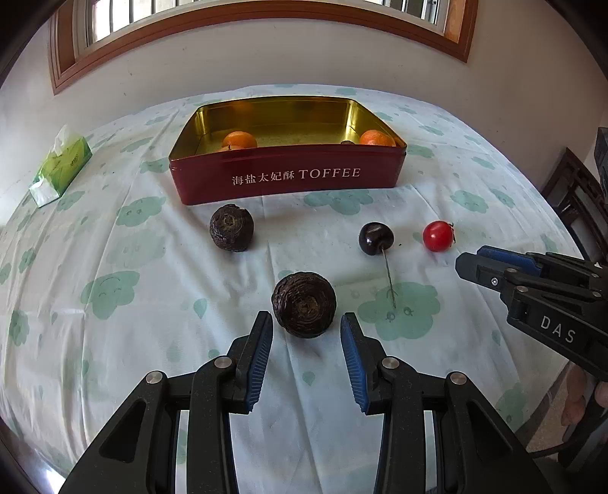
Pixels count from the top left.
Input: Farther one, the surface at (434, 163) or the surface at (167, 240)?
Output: Checking the surface at (434, 163) against the surface at (167, 240), the farther from the camera turns out to be the surface at (434, 163).
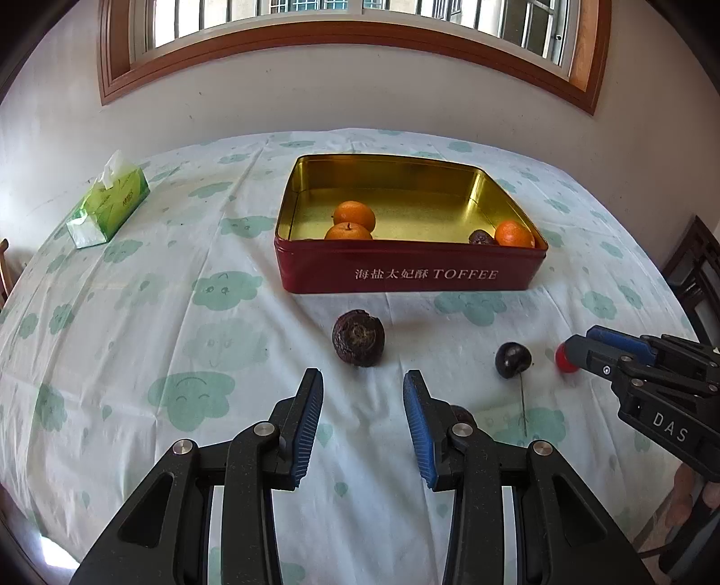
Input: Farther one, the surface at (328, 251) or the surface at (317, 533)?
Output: Checking the surface at (328, 251) against the surface at (317, 533), the farther from the camera turns out to be the surface at (328, 251).
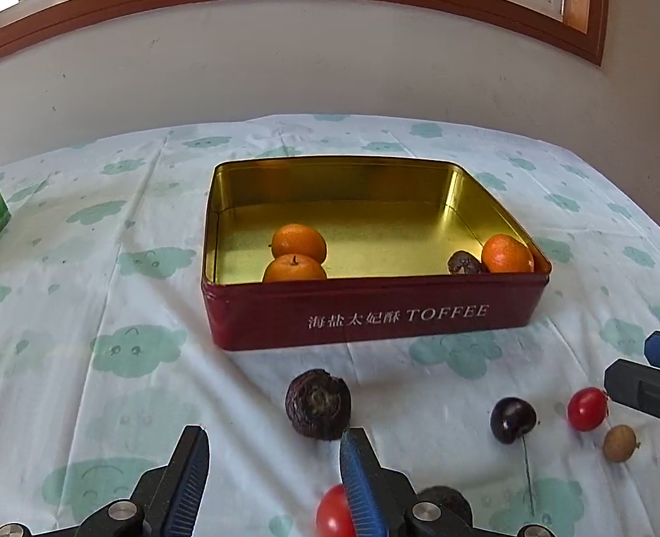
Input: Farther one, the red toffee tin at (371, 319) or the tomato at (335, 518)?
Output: Checking the red toffee tin at (371, 319) against the tomato at (335, 518), the farther from the camera turns out to be the red toffee tin.
